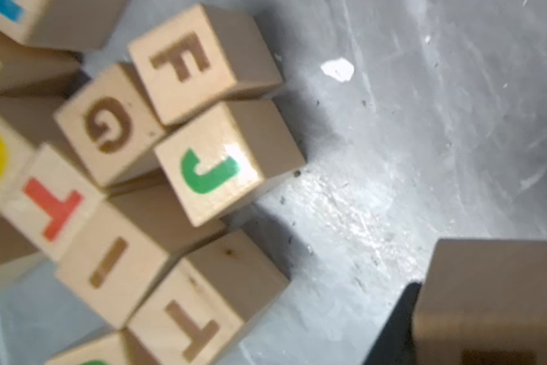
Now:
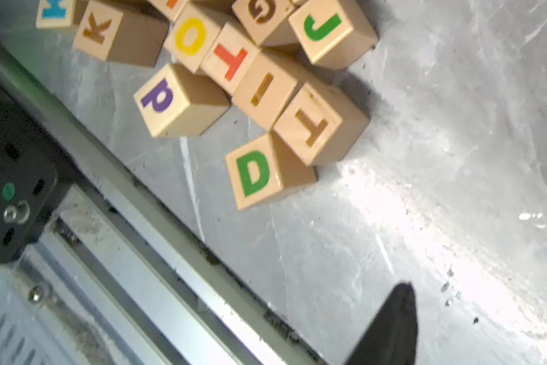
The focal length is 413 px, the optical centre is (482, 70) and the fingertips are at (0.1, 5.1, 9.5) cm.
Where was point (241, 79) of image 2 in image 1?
[71, 240]
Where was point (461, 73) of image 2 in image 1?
[427, 224]
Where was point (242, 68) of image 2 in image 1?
[74, 222]
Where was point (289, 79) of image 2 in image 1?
[154, 250]
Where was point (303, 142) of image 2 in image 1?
[178, 353]
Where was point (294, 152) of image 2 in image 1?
out of view
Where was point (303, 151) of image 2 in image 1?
out of view
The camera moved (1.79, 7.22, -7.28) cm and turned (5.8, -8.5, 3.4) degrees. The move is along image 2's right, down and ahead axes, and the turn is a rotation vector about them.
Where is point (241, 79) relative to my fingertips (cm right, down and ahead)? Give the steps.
Same point in image 1: (71, 240)
Lens distortion: small
Without the rotation = (71, 240) rotated by (-5.8, 8.5, -3.4) degrees = (173, 288)
Disparity in y = 288 - 79 = 209 px
Pixels from centre = 288 - 70 = 218 px
Depth = (focal length × move down - pixels from centre × move ahead) / disparity = (413 × 7.22 - 218 × (-7.28)) / 209 = (2981.86 - (-1587.04)) / 209 = 4568.9 / 209 = 21.9 cm
Right of the camera = (x - centre x) × depth / focal length = (241 - 482) × 21.9 / 413 = -12.8 cm
Down from the camera = (y - centre y) × depth / focal length = (79 - 70) × 21.9 / 413 = 0.5 cm
From the fingertips = (right, down, depth) - fingertips = (-12.8, 0.5, 21.9) - (0.1, 5.1, 9.5) = (-12.9, -4.6, 12.4) cm
Between the fingers? no
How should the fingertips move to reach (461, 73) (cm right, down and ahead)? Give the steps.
Same point in image 1: (427, 224)
Lens distortion: small
Without the rotation = (427, 224) rotated by (-5.8, 8.5, -3.4) degrees = (498, 274)
Disparity in y = 274 - 73 = 201 px
Pixels from centre = 274 - 70 = 204 px
Depth = (focal length × move down - pixels from centre × move ahead) / disparity = (413 × 7.22 - 204 × (-7.28)) / 201 = (2981.86 - (-1485.12)) / 201 = 4466.98 / 201 = 22.2 cm
Right of the camera = (x - centre x) × depth / focal length = (461 - 482) × 22.2 / 413 = -1.1 cm
Down from the camera = (y - centre y) × depth / focal length = (73 - 70) × 22.2 / 413 = 0.2 cm
From the fingertips = (right, down, depth) - fingertips = (-1.1, 0.2, 22.2) - (0.1, 5.1, 9.5) = (-1.2, -4.9, 12.7) cm
Between the fingers? no
